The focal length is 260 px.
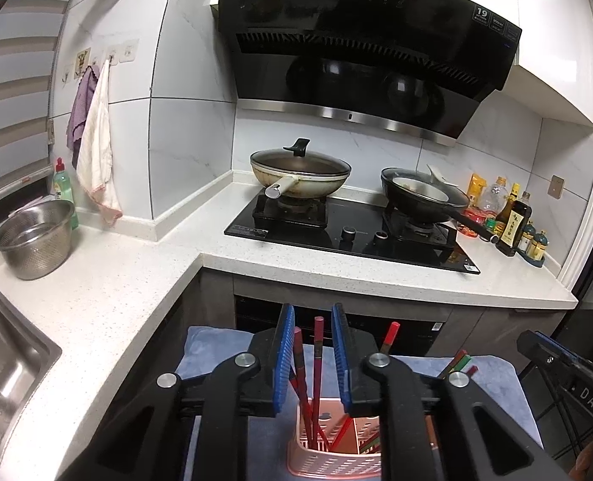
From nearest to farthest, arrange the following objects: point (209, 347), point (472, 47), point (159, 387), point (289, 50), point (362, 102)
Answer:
1. point (159, 387)
2. point (209, 347)
3. point (472, 47)
4. point (289, 50)
5. point (362, 102)

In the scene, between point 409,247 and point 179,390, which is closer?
point 179,390

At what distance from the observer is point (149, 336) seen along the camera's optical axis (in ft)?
1.282

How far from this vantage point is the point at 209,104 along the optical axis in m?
0.741

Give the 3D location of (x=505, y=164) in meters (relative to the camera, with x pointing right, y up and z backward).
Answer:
(0.976, 0.365, -0.899)

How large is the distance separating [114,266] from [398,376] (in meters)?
0.615

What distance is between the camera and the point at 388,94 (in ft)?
2.522

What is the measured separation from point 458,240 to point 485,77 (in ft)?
1.981

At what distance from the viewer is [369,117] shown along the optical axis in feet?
2.847

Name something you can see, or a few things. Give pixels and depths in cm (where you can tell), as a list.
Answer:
- steel colander (33, 243)
- pink perforated utensil basket (333, 460): 18.6 cm
- lidded wok (299, 170): 71.4 cm
- blue mat (268, 467)
- black pan (421, 191)
- L-shaped white counter (112, 288): 42.6 cm

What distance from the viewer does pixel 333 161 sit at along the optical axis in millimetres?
801

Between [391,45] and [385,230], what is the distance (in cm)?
58.9

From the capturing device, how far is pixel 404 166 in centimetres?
99.9

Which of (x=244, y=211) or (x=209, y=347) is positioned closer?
(x=209, y=347)

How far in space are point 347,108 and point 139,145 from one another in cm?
70.9

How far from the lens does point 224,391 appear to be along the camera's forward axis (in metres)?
0.065

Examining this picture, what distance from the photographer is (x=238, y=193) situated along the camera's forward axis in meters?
0.980

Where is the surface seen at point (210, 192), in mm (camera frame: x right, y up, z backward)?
(-310, 173, -886)
